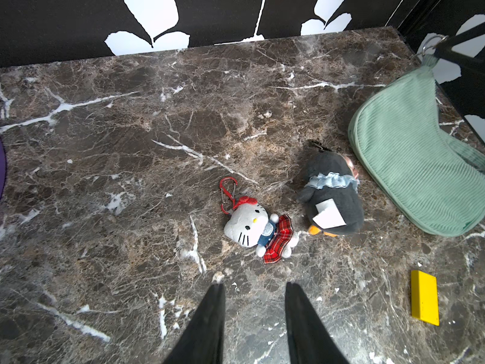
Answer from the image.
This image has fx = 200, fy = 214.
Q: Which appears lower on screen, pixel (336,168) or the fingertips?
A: The fingertips.
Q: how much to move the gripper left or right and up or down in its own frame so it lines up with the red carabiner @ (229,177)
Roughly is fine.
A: 0.04 m to the left; 0.05 m down.
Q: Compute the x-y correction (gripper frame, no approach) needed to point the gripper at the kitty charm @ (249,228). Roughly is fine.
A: 0.01 m to the left; 0.08 m down.
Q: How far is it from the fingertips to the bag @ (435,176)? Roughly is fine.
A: 0.44 m.
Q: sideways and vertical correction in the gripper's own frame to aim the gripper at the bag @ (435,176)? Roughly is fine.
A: 0.34 m to the right; 0.08 m down.
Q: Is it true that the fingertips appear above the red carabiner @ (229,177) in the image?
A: No.
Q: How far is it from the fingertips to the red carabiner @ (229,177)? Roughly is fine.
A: 0.22 m.
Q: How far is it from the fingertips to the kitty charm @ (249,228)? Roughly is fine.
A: 0.15 m.
